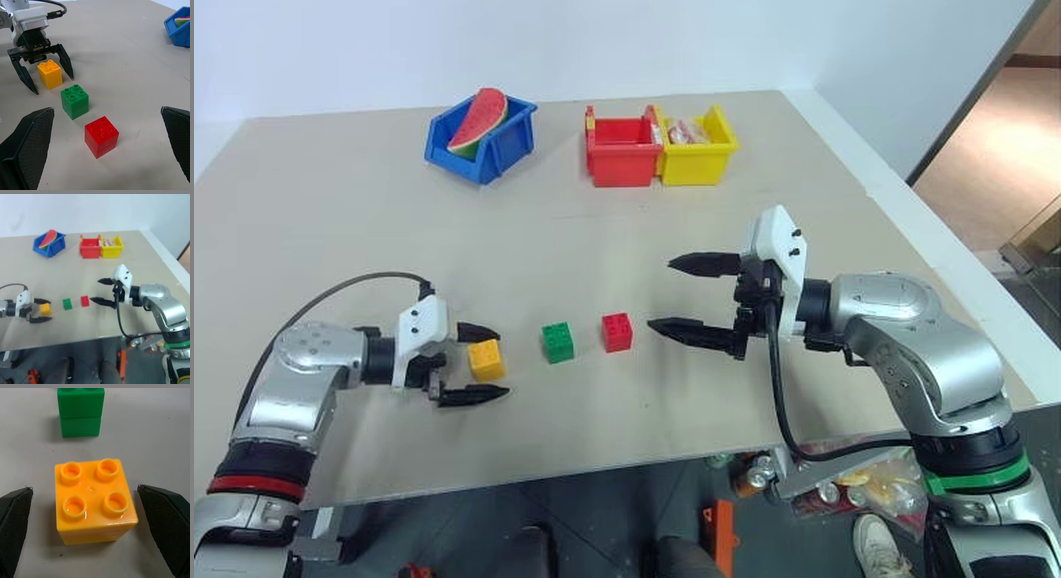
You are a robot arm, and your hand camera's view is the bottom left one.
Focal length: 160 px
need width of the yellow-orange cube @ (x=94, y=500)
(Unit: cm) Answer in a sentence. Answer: Side to side, the width of the yellow-orange cube @ (x=94, y=500) is about 3.6 cm.
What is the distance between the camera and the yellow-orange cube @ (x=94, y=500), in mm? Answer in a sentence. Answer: The depth of the yellow-orange cube @ (x=94, y=500) is 75 mm.
